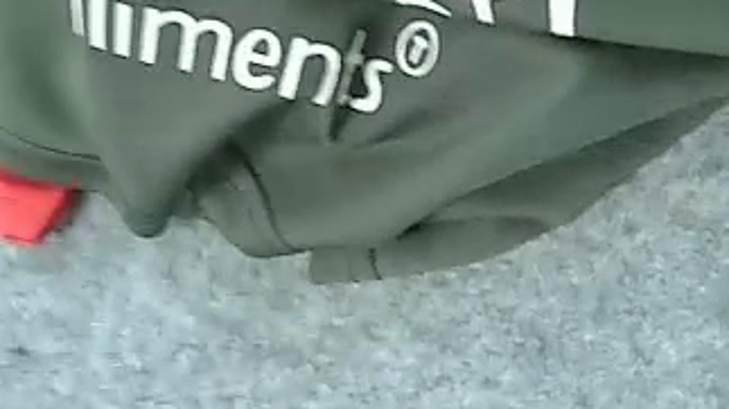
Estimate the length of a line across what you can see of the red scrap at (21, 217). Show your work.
True size ≈ 1.9 cm
Edges: (15, 244), (31, 180)
Size in pixels = √((31 − 15)² + (244 − 180)²) = 66 px
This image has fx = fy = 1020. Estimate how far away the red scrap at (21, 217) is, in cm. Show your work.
Depth = focal length × true size / size in pixels = 1020 × 1.9 / 66 = 29.4 cm
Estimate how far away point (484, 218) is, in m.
0.236
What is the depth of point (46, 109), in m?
0.267
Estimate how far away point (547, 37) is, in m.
0.211
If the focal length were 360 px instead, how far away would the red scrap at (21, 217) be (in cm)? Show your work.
Depth = focal length × true size / size in pixels = 360 × 1.9 / 66 = 10.4 cm
